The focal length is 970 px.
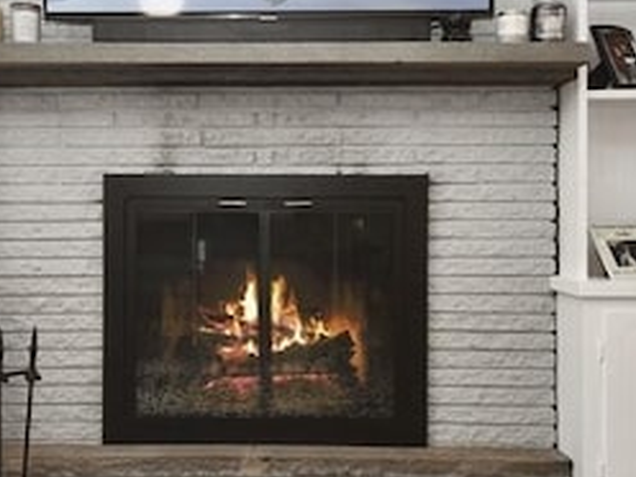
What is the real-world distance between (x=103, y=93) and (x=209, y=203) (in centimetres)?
50

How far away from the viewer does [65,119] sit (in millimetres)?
3132

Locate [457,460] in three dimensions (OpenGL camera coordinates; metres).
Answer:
(0.42, -0.68, -3.06)

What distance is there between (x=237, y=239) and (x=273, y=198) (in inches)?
7.1

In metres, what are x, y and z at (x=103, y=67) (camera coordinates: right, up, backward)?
(-0.65, 0.51, -2.87)

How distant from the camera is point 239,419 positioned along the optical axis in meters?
3.18

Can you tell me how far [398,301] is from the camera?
3.21 m

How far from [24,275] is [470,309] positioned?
1468mm

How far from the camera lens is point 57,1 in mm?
2899

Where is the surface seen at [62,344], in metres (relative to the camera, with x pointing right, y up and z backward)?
(-0.84, -0.35, -3.15)

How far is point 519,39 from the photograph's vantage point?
2.95 m

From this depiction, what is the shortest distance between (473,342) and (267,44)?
46.6 inches

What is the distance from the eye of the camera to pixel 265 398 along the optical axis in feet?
10.5

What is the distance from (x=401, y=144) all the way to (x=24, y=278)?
51.7 inches

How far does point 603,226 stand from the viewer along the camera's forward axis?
316cm

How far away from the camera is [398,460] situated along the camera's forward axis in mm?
3029

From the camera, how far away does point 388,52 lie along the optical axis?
9.39 ft

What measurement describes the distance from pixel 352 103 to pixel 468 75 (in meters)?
0.40
